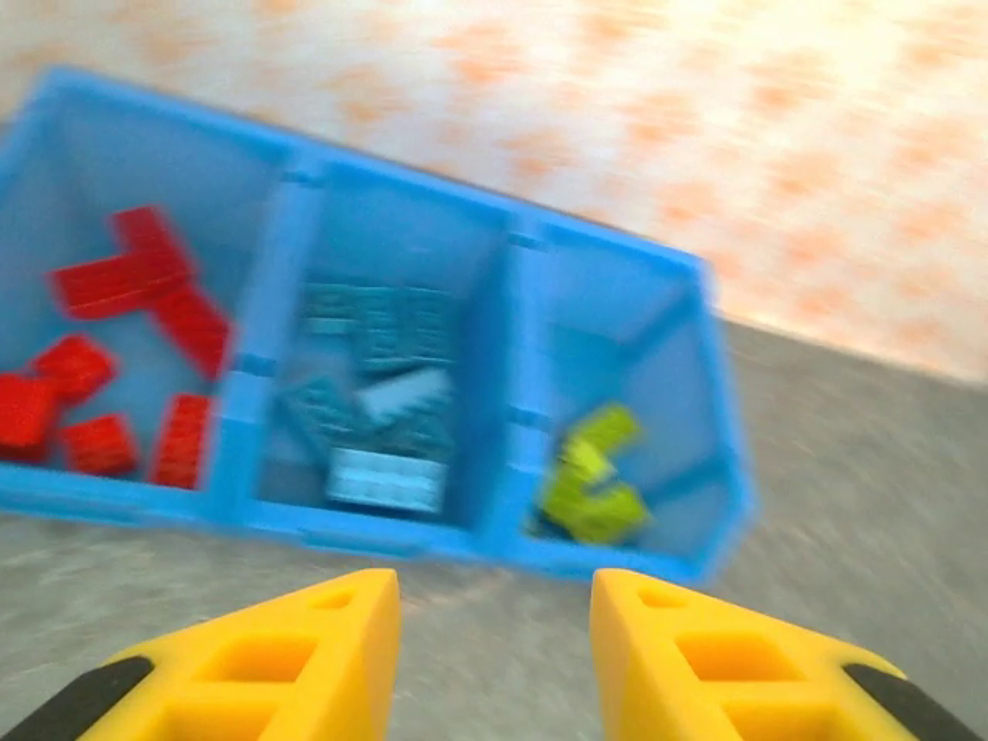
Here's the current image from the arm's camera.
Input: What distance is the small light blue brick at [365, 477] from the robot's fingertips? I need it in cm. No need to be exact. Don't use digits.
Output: twenty-nine centimetres
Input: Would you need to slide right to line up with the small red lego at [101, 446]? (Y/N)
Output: N
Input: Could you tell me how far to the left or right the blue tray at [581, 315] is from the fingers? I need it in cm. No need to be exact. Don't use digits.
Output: seven centimetres to the right
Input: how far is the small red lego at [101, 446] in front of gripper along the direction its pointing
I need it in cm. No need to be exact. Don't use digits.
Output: twenty-two centimetres
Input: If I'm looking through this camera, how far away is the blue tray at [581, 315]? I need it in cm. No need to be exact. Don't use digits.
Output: fifty-two centimetres
